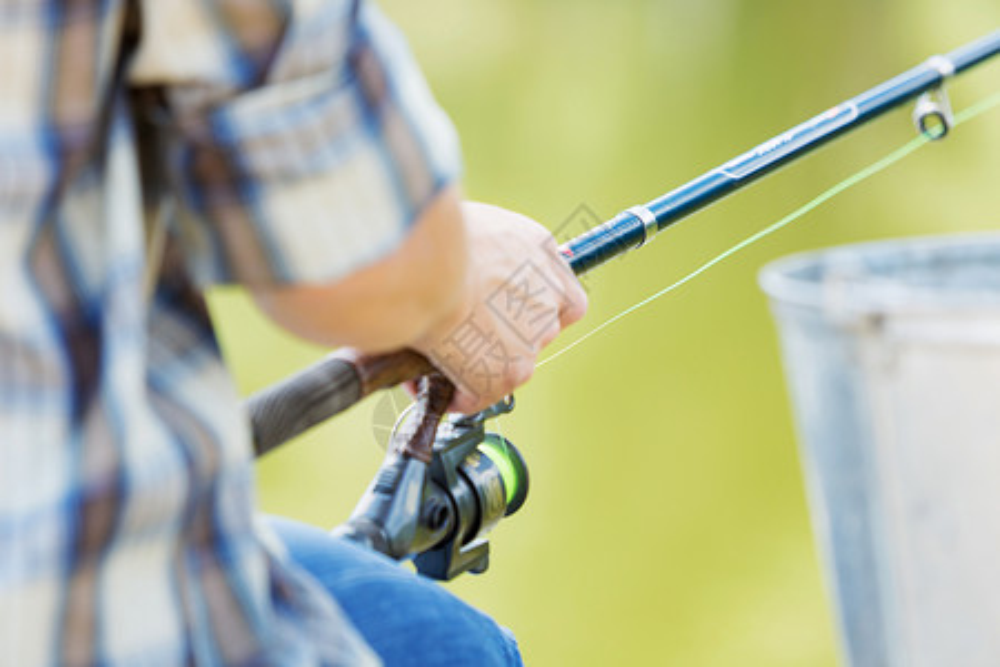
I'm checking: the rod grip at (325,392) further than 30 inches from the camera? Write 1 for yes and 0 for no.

1

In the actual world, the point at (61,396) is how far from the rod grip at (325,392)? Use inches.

10.4

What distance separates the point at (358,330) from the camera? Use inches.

32.5

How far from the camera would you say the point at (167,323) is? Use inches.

31.9

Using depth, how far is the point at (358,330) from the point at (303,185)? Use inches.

3.2

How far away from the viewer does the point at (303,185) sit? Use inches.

30.6

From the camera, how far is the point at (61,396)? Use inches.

30.1

